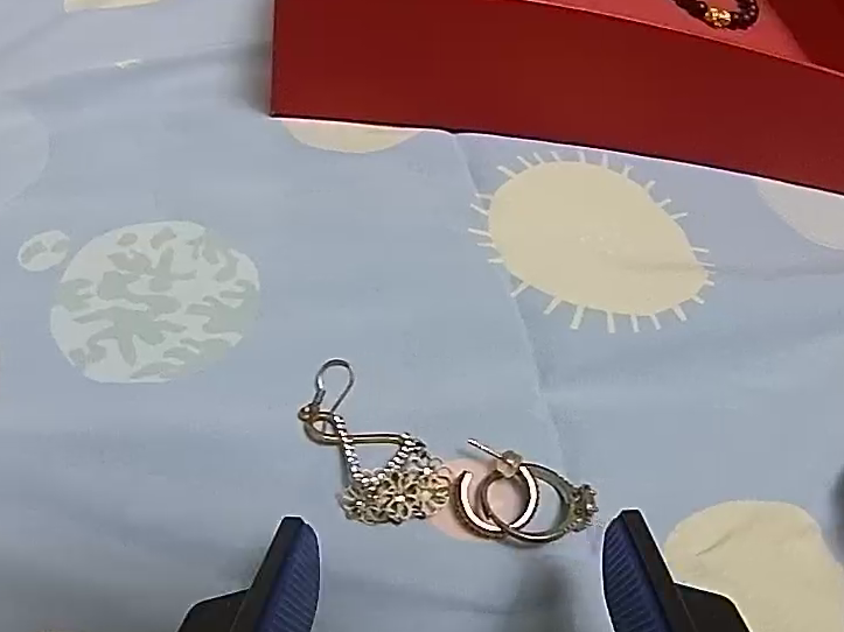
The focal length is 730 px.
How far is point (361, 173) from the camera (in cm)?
19.4
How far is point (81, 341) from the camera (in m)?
0.150
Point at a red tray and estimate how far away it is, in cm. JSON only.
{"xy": [539, 28], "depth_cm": 18.1}
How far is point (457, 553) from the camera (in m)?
0.142
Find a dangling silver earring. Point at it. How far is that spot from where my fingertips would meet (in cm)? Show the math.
Where the fingertips would meet: pixel (462, 546), depth ≈ 13.1 cm
Dangling silver earring: pixel (410, 486), depth ≈ 14.7 cm
Ahead = object depth - fingertip depth = 14.7 - 13.1 = 1.6 cm
Right of the fingertips ≈ -1.1 cm
Down from the fingertips ≈ -0.8 cm
Total distance = sqrt(ahead^2 + right^2 + down^2) = sqrt(1.6^2 + (-1.1)^2 + (-0.8)^2) = 2.1 cm
